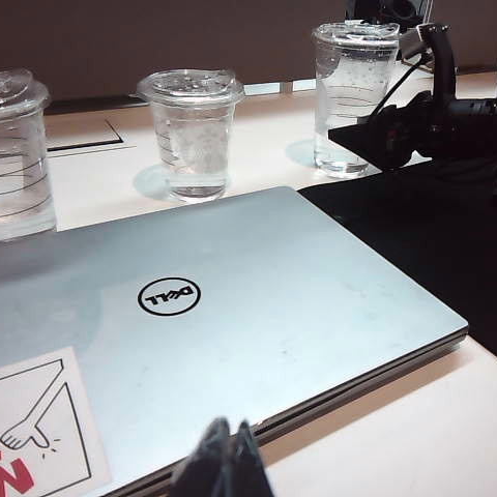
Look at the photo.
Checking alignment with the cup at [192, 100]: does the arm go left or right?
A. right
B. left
B.
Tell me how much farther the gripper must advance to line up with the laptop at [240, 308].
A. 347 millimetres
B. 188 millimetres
B.
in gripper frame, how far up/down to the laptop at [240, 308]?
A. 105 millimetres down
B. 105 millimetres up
A.
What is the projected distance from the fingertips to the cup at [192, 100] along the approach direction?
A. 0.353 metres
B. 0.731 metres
A.
